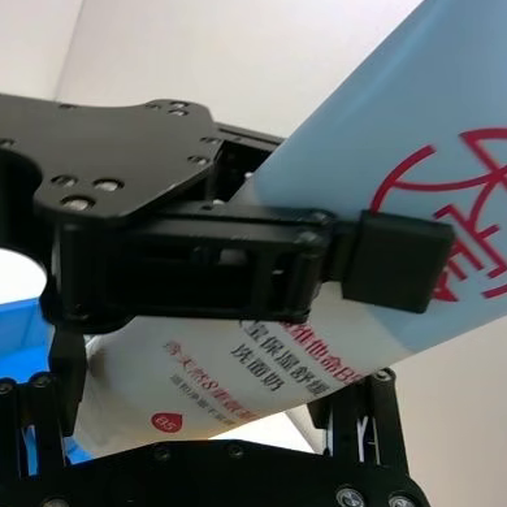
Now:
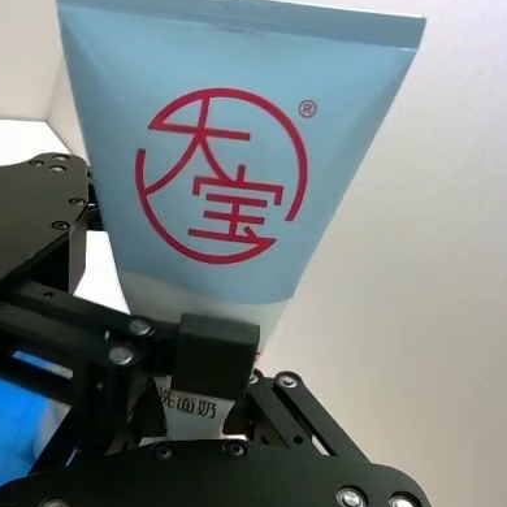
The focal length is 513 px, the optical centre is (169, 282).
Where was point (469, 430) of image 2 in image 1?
[473, 423]
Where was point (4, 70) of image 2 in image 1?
[13, 50]
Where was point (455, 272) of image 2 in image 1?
hidden
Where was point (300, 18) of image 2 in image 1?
moved
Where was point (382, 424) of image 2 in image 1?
hidden
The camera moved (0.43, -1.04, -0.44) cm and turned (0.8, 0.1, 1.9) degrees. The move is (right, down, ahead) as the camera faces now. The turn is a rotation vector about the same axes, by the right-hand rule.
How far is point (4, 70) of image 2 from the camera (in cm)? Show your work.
In image 1: (13, 50)
Lens distortion: small
With the camera's turn undone = (13, 50) rotated by (-0.8, -0.1, -1.9) degrees = (6, 64)
Shift in y = 64 − 70 = -6 px, too small to triangulate
Estimated depth ≈ 84.8 cm
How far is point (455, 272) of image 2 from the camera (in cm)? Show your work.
In image 1: hidden, so can't triangulate
Estimated depth ≈ 42.9 cm
